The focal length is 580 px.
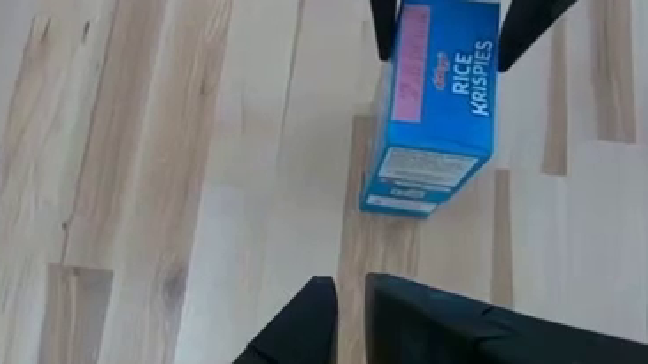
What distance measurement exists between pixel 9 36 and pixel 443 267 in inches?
12.52

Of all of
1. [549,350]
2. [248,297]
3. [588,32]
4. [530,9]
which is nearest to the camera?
[549,350]

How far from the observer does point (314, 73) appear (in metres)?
0.375

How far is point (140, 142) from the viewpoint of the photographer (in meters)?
0.356

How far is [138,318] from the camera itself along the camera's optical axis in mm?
326

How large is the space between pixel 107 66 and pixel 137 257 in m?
0.129

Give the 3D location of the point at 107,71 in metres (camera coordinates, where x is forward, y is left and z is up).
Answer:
(0.368, 0.142, 0.072)

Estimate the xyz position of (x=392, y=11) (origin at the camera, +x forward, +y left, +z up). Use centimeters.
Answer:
(24.8, -2.8, 7.2)

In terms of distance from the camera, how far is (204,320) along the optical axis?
1.076ft

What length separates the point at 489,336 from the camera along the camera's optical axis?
0.069 m

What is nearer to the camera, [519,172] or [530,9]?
[530,9]

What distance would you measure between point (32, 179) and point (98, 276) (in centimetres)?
7.6

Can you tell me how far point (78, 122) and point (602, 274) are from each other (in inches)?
13.21

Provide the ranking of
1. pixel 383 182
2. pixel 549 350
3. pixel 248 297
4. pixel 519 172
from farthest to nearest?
1. pixel 519 172
2. pixel 248 297
3. pixel 383 182
4. pixel 549 350

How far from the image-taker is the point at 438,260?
34.4 cm

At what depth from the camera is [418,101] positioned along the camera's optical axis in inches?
9.47

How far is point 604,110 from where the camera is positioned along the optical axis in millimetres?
377

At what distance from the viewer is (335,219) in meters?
0.349

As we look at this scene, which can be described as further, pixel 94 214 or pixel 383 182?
pixel 94 214

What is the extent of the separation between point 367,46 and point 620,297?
8.61 inches

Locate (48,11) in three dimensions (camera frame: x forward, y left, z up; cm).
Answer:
(37.8, 18.5, 11.5)

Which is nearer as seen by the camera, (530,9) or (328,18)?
(530,9)

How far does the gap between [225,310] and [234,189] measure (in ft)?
0.240
